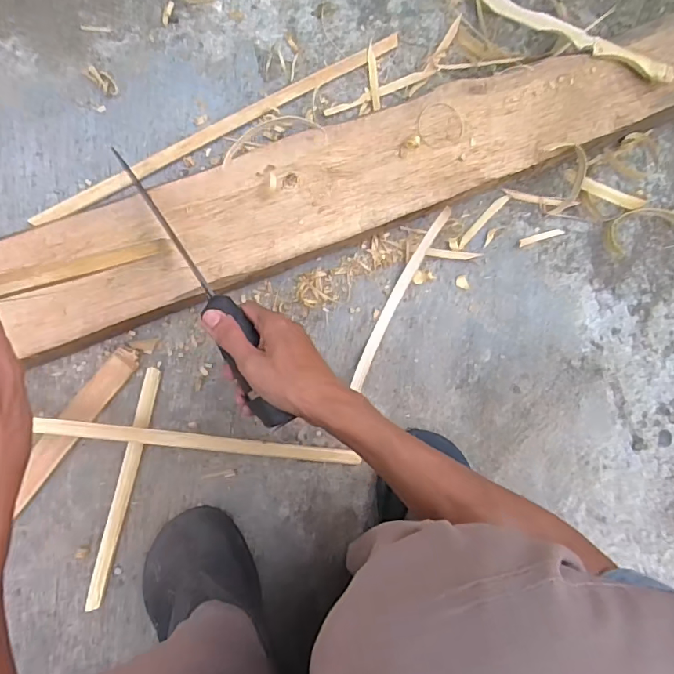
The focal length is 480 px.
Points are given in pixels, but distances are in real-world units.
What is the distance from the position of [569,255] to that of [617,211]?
8.1 cm

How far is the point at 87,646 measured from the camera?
487 mm

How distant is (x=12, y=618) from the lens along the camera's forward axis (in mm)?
476

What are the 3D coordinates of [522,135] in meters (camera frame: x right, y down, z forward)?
(0.207, -0.225, 0.534)

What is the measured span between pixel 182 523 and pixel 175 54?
0.510 metres

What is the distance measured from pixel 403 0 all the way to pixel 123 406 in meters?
0.575

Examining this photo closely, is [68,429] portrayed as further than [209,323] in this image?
Yes

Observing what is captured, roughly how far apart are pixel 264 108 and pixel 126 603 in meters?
0.553

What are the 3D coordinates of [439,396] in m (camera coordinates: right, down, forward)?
(0.120, 0.070, 0.559)

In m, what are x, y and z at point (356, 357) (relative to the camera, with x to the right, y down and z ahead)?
(0.022, 0.024, 0.547)

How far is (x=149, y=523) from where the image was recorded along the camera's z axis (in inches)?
19.86

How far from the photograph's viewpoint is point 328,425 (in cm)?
37.9

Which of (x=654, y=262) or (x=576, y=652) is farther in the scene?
(x=654, y=262)

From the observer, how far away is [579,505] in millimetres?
578

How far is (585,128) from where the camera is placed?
0.543 metres

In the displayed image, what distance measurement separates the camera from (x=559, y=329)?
0.587 metres

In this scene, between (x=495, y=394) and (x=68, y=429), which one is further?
(x=495, y=394)

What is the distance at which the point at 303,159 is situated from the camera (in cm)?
49.8

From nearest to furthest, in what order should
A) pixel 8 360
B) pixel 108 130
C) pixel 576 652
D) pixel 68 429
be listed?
pixel 576 652
pixel 8 360
pixel 68 429
pixel 108 130

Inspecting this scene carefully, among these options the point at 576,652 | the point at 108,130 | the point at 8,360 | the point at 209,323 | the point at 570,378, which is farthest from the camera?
the point at 570,378

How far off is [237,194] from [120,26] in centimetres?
24.2

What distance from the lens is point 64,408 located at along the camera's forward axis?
494 millimetres

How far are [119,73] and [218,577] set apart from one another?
540 mm
